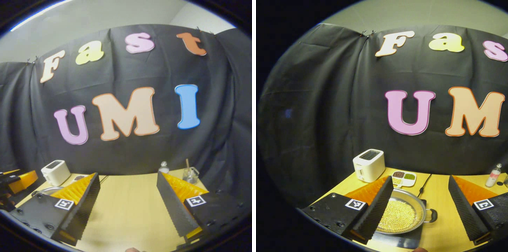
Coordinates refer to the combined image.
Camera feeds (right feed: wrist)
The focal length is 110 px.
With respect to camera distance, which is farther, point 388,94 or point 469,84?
point 388,94

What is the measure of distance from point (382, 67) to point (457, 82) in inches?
19.79

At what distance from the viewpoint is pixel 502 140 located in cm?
36.6

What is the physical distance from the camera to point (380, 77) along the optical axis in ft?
2.275

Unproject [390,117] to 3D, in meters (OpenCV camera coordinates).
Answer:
(0.050, -0.057, 0.690)

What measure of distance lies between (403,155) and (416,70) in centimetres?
61.4

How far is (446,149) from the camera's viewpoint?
56.4 centimetres

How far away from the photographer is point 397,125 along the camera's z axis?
2.222 feet

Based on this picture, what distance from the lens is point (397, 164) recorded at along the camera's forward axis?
2.379ft

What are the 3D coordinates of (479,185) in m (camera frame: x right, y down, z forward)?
(0.541, 0.421, 0.385)

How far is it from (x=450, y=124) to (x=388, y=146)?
0.423 metres

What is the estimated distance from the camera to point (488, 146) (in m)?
0.435

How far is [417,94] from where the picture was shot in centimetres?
59.1

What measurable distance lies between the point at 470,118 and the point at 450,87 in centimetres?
22.9

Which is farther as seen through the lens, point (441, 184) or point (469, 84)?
point (441, 184)

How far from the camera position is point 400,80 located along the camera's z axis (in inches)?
25.07
